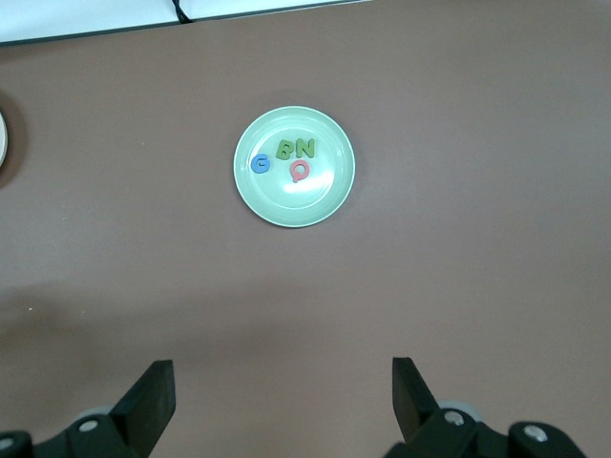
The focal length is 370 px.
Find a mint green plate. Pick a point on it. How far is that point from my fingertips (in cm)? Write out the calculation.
Where the fingertips would meet: pixel (283, 364), depth ≈ 16.4 cm
Mint green plate: pixel (293, 161), depth ≈ 62.2 cm
Forward = object depth - fingertip depth = 62.2 - 16.4 = 45.8 cm
Right of the fingertips ≈ -1.3 cm
Down from the fingertips ≈ -17.5 cm
Total distance = √(forward² + right² + down²) = √(45.8² + (-1.3)² + (-17.5)²) = 49.0 cm
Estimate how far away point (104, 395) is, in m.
0.621
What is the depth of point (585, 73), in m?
0.636
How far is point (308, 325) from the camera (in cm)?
62.6
